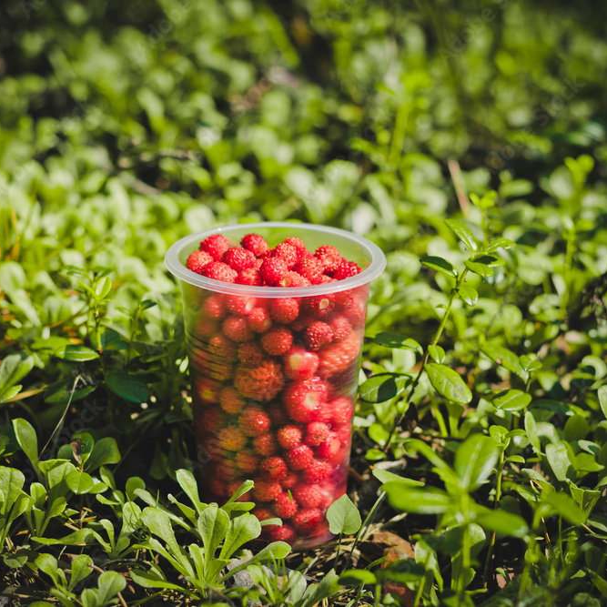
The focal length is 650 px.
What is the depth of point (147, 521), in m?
0.220
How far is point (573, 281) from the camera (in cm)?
31.5
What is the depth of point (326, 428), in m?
0.231
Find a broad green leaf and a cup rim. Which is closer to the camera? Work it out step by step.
Broad green leaf: pixel (476, 460), depth ≈ 18.0 cm
Cup rim: pixel (276, 290), depth ≈ 20.4 cm
Depths: 18.0 < 20.4
Answer: broad green leaf
